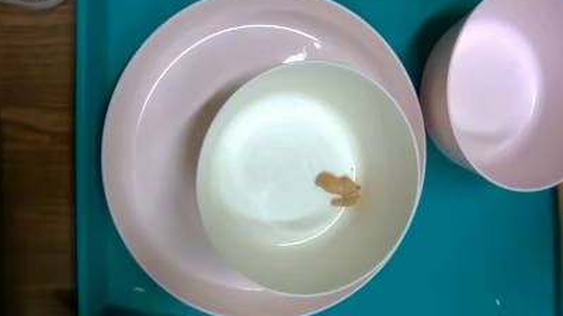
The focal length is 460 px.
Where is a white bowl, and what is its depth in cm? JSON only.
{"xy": [309, 122], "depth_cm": 26.8}
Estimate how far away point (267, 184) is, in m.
0.270
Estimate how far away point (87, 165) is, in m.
0.237
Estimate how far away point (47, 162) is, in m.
0.246
